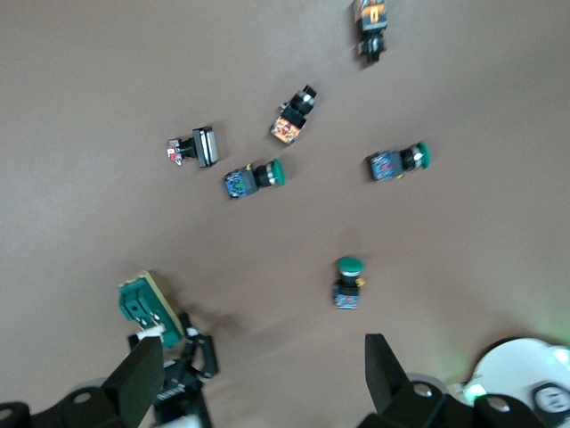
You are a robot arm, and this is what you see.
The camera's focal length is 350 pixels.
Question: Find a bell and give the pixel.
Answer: There isn't a bell in this view.

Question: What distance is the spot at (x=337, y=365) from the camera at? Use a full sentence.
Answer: The spot at (x=337, y=365) appears at a camera distance of 60.1 cm.

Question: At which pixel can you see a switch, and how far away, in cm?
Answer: (x=147, y=308), 49.9 cm

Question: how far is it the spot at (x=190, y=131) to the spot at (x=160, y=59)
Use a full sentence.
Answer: The spot at (x=190, y=131) and the spot at (x=160, y=59) are 9.6 cm apart.

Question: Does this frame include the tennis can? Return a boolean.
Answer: False

